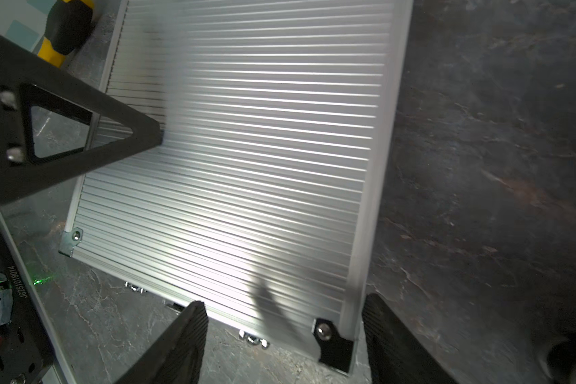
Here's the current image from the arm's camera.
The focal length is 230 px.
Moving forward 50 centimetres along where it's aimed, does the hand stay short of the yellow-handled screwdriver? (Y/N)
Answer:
N
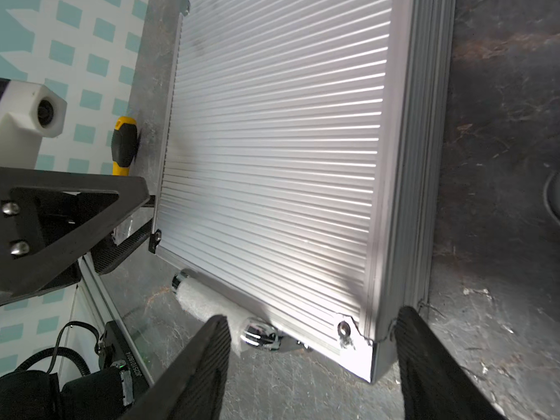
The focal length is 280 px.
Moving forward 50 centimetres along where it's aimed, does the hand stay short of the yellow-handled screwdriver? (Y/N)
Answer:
N
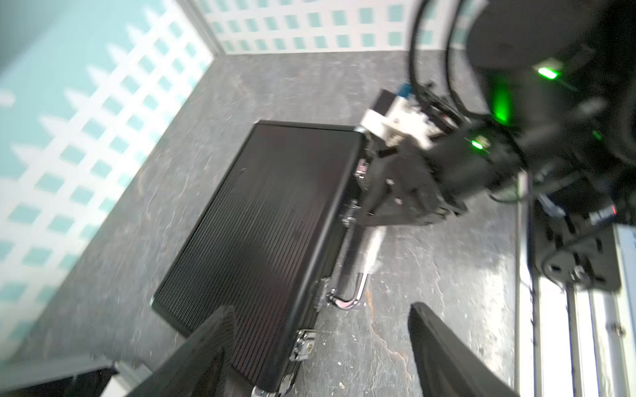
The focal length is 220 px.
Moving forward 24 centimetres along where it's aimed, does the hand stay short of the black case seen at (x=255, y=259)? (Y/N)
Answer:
N
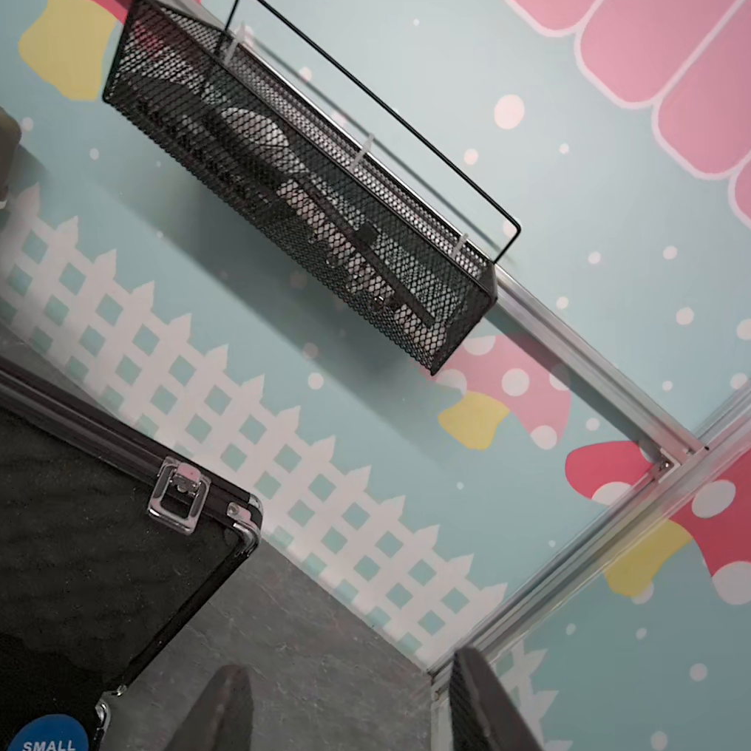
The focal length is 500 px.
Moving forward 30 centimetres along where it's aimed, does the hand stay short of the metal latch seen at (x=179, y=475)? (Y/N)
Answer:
N
